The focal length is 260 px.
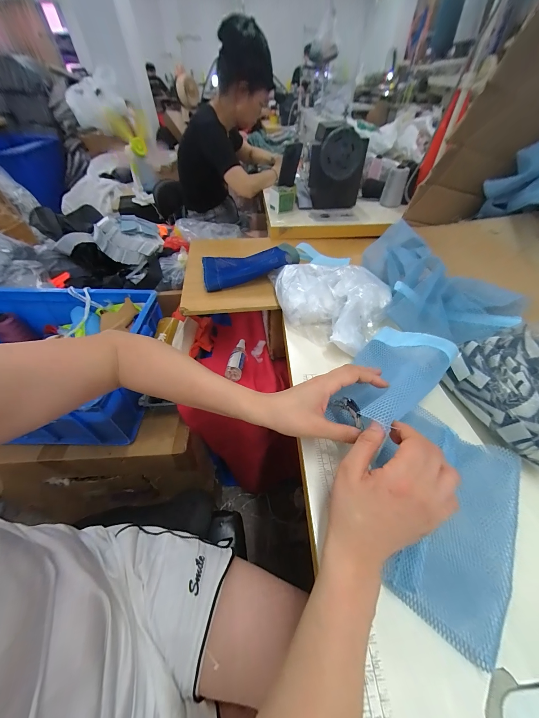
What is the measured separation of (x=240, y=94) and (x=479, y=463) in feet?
5.269

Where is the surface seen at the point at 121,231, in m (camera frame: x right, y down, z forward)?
(-0.451, -0.388, 0.781)

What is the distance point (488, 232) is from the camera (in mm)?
507

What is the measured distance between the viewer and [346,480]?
0.246 meters

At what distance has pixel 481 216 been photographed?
57.3 cm

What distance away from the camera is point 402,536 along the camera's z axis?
224mm

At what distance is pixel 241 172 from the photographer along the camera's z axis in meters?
1.026

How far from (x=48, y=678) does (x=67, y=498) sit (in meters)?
0.494

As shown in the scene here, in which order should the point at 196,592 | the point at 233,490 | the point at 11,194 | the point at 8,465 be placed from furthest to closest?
the point at 11,194
the point at 233,490
the point at 8,465
the point at 196,592

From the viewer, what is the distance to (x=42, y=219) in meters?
0.787

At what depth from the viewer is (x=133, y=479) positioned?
2.120 ft

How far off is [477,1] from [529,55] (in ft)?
1.212

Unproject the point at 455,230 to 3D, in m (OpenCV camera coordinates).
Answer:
(0.395, -0.271, 0.544)

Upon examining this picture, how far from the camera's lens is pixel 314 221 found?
81.4 centimetres

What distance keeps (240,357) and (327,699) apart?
1.671ft

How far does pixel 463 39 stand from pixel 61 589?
130.0 centimetres

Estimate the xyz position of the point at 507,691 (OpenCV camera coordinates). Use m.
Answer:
(0.188, 0.263, 0.203)

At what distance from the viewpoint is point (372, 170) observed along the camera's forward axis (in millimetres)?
984

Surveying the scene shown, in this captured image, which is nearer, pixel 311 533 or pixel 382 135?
pixel 311 533

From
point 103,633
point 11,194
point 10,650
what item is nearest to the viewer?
point 10,650

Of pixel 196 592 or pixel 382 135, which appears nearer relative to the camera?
pixel 196 592

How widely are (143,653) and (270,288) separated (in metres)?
0.587
